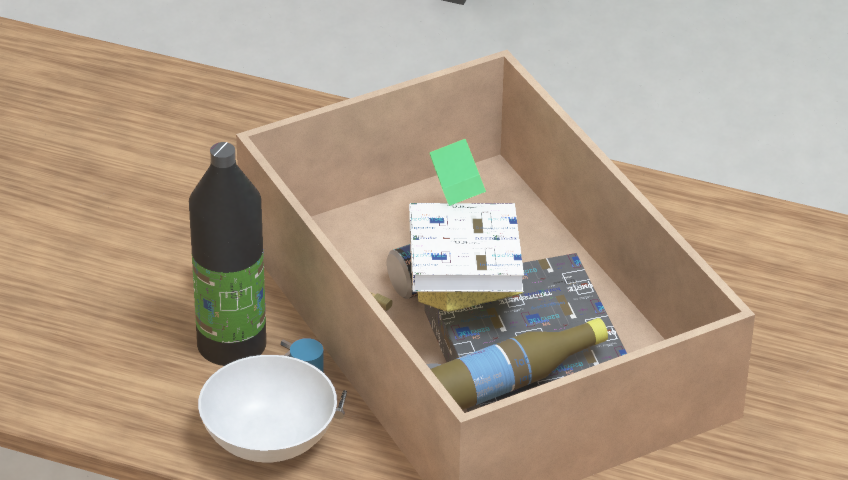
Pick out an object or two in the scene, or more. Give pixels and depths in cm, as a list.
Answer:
- book (465, 247): 339.3 cm
- bowl (267, 407): 336.9 cm

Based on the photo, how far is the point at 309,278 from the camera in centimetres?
343.4

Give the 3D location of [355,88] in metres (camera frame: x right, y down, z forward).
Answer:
(-0.135, -0.299, 5.412)

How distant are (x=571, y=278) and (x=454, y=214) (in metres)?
0.170

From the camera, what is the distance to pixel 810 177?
5213 mm

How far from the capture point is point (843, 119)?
5352 mm

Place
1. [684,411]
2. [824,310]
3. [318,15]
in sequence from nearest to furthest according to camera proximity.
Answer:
[684,411] < [824,310] < [318,15]

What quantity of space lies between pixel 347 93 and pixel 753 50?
0.829 meters

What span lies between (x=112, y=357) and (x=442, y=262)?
0.441 meters

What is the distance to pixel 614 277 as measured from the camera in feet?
11.662

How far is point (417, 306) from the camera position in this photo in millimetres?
3520

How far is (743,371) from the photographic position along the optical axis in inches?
130.65

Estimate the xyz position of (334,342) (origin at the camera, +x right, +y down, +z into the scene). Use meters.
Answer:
(-0.112, 0.128, 3.422)

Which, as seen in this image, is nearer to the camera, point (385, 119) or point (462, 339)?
point (462, 339)

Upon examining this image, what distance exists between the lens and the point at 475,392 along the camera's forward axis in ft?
10.720

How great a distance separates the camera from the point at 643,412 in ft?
10.730

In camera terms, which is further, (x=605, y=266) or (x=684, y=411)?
(x=605, y=266)

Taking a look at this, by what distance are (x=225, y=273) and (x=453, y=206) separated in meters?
0.332
